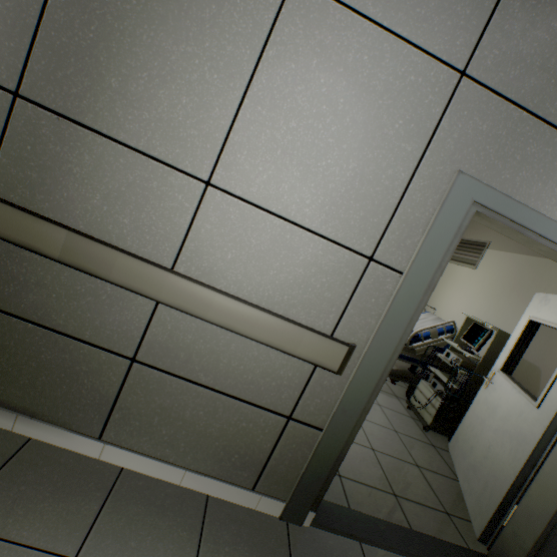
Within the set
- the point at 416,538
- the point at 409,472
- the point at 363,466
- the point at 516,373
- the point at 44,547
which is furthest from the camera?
the point at 516,373

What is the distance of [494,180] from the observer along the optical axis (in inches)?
64.7

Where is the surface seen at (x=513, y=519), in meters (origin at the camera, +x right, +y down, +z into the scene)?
(1.66, 1.69, 2.31)

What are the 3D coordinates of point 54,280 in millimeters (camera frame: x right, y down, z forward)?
(-1113, 4, 1607)

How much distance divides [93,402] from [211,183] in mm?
1322

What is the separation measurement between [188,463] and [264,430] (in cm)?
47

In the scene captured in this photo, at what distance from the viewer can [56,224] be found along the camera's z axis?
1.50m

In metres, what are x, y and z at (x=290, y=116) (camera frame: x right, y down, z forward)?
(0.06, -0.78, 1.52)

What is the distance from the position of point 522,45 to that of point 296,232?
1430mm

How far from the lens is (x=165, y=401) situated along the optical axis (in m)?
1.78

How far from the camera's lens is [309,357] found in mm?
1717

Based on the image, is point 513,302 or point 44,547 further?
point 513,302

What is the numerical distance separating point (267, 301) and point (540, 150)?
5.30ft

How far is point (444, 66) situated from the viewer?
1513 mm

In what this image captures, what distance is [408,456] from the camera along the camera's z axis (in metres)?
3.27

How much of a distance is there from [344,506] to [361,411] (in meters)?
0.88

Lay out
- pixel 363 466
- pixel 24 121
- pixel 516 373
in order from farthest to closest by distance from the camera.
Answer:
pixel 516 373, pixel 363 466, pixel 24 121

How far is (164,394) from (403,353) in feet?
12.0

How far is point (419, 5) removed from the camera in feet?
4.76

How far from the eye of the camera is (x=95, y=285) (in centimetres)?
162

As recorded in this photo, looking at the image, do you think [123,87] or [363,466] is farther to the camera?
[363,466]

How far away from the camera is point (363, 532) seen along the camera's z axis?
6.84ft

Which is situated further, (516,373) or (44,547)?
(516,373)
